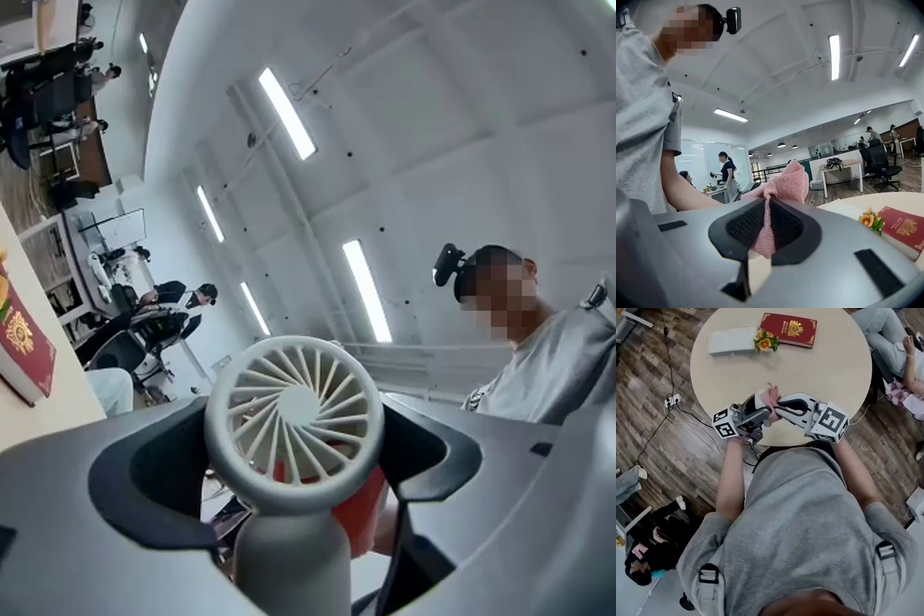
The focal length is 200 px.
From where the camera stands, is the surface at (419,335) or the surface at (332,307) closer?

It's the surface at (419,335).

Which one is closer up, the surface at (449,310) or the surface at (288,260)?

The surface at (449,310) is closer.

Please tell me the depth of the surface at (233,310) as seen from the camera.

The depth is 5.04 m.

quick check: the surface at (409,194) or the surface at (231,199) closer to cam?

The nearer one is the surface at (409,194).

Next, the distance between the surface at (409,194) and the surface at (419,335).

I get 2.04 m.

